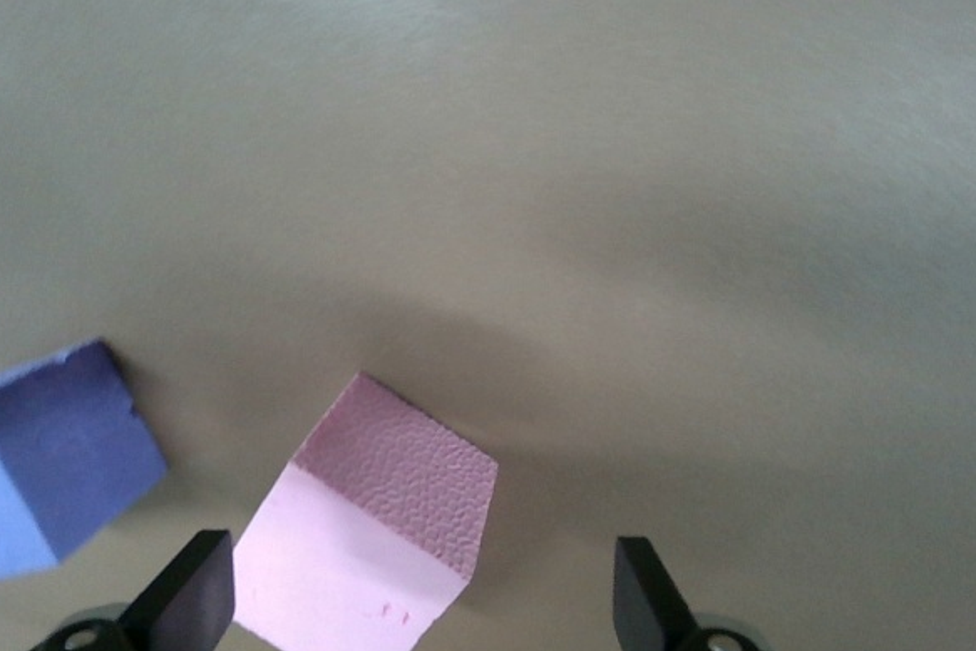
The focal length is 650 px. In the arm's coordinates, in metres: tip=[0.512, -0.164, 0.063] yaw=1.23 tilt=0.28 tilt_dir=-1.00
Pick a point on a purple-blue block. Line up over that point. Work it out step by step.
Purple-blue block: at (35, 459)
Going straight down, the gripper lands at: (446, 508)
Offset right in the image ≈ -0.136 m
Offset up in the image ≈ 0.006 m
Image right, in the arm's axes = (cos(yaw), sin(yaw)) = (cos(1.23), sin(1.23)) = (0.334, 0.942)
Image up, in the arm's axes = (-sin(yaw), cos(yaw)) = (-0.942, 0.334)
Move = offset right × image right + offset up × image up = -0.136 × (0.334, 0.942) + 0.006 × (-0.942, 0.334) = (-0.051, -0.126) m
Target = tip + move = (0.512, -0.164) + (-0.051, -0.126) = (0.461, -0.290) m
Length of the move = √((-0.051)² + (-0.126)²) = 0.136 m
Already lined up (within 0.02 m)? 0.136 ≥ 0.02, so no
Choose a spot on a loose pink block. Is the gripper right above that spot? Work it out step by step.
Loose pink block: at (369, 561)
Going straight down, the gripper lands at: (446, 508)
Offset right in the image ≈ -0.019 m
Offset up in the image ≈ -0.009 m
Image right, in the arm's axes = (cos(yaw), sin(yaw)) = (cos(1.23), sin(1.23)) = (0.334, 0.942)
Image up, in the arm's axes = (-sin(yaw), cos(yaw)) = (-0.942, 0.334)
Move = offset right × image right + offset up × image up = -0.019 × (0.334, 0.942) + (-0.009) × (-0.942, 0.334) = (0.002, -0.021) m
Target = tip + move = (0.512, -0.164) + (0.002, -0.021) = (0.514, -0.185) m
Length of the move = √(0.002² + (-0.021)²) = 0.021 m
Lined up (within 0.02 m)? 0.021 ≥ 0.02, so no
